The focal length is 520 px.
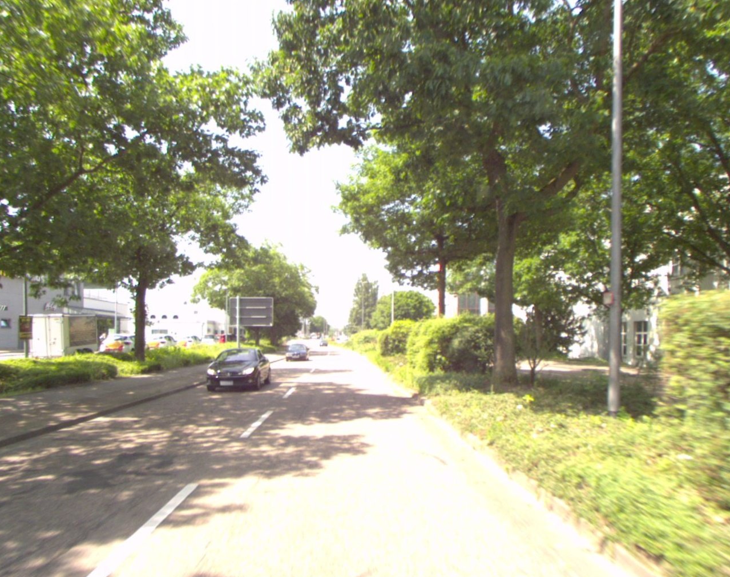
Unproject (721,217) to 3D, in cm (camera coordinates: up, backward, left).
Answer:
(282, -2263, -1472)

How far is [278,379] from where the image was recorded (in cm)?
2213

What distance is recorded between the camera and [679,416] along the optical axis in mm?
3706

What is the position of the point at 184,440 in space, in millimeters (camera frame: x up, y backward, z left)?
(-2641, -8687, 3170)

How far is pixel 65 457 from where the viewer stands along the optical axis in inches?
296

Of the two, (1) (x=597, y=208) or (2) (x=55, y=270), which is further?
(1) (x=597, y=208)

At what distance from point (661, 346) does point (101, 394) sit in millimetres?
14581

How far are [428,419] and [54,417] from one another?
7854 mm

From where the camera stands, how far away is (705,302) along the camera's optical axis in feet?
119

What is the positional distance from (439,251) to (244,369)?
39.1 feet

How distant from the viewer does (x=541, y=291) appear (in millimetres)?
38597

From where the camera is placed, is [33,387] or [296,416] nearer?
[296,416]

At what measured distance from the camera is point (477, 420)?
8371 mm

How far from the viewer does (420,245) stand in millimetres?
25100

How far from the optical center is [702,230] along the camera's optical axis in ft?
75.6

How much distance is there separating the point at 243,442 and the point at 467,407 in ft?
13.7

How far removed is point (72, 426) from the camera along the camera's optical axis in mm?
9704

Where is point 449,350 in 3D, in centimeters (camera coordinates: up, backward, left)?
(-188, -1542, -247)

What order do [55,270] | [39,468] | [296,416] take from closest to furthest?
[39,468]
[296,416]
[55,270]

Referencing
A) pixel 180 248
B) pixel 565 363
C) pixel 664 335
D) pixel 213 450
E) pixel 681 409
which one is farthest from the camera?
pixel 565 363

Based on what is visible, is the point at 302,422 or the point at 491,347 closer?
the point at 302,422

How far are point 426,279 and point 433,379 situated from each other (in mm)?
15669

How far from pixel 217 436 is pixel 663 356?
737cm
